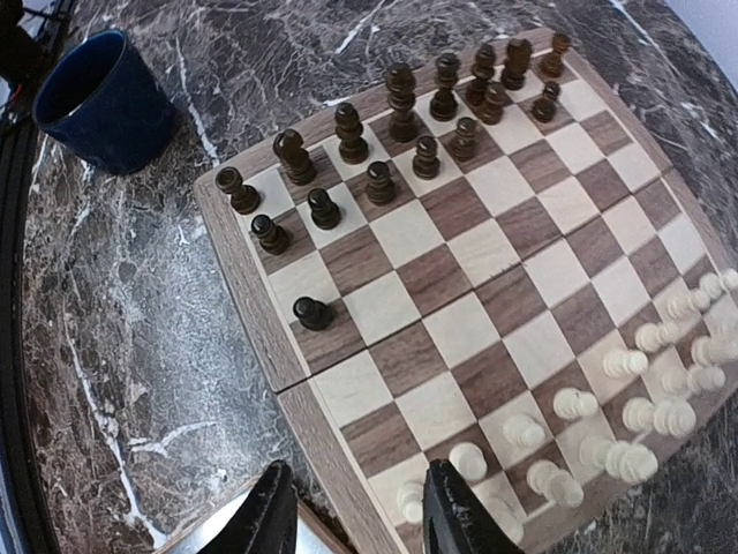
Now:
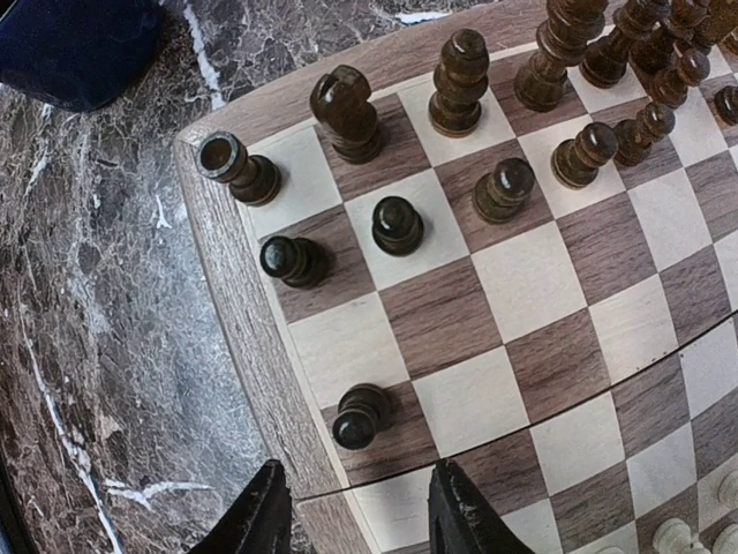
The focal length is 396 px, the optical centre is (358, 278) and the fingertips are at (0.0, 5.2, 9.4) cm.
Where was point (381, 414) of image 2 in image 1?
[326, 321]
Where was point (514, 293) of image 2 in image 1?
[397, 240]
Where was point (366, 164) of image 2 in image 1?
[307, 185]
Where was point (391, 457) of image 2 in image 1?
[336, 349]
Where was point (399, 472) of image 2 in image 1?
[342, 358]
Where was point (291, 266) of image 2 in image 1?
[267, 227]
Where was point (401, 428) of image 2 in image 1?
[340, 328]
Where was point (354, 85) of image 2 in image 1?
[293, 137]
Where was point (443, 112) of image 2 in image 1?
[345, 150]
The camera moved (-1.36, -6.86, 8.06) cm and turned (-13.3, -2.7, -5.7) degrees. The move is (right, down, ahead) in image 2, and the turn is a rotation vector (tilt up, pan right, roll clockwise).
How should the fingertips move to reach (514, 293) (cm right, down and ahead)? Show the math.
Same point in image 1: (397, 240)
Lens distortion: small
Corrected for the turn = (397, 240) rotated by (13.3, 2.7, 5.7) degrees = (427, 148)
Shift in y = 148 - 293 = -145 px
Pixels from centre = 148 - 278 = -130 px
Depth = (focal length * move down - pixels from centre * move ahead) / shift = (396 * (-6.86) - (-130) * 8.06) / (-145) = (-2716.56 - (-1047.8)) / (-145) = -1668.76 / (-145) = 11.5 cm
Right of the camera: about 4.8 cm
Down from the camera: about 0.5 cm
From the fingertips = (right, down, depth) - fingertips = (4.8, 0.5, 11.5) - (0.0, 5.2, 9.4) = (4.8, -4.7, 2.1) cm
Is that point where the fingertips would close? no
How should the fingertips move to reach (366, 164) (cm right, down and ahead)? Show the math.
Same point in image 1: (307, 185)
Lens distortion: small
Corrected for the turn = (307, 185) rotated by (13.3, 2.7, 5.7) degrees = (337, 77)
Shift in y = 77 - 164 = -87 px
Pixels from centre = 77 - 278 = -201 px
Depth = (focal length * move down - pixels from centre * move ahead) / shift = (396 * (-6.86) - (-201) * 8.06) / (-87) = (-2716.56 - (-1620.06)) / (-87) = -1096.5 / (-87) = 12.6 cm
Right of the camera = (x - centre x) * depth / focal length = (366 - 358) * 12.6 / 396 = 0.3 cm
Down from the camera = (y - centre y) * depth / focal length = (164 - 278) * 12.6 / 396 = -3.6 cm
From the fingertips = (right, down, depth) - fingertips = (0.3, -3.6, 12.6) - (0.0, 5.2, 9.4) = (0.3, -8.8, 3.2) cm
Is that point where the fingertips would close? no
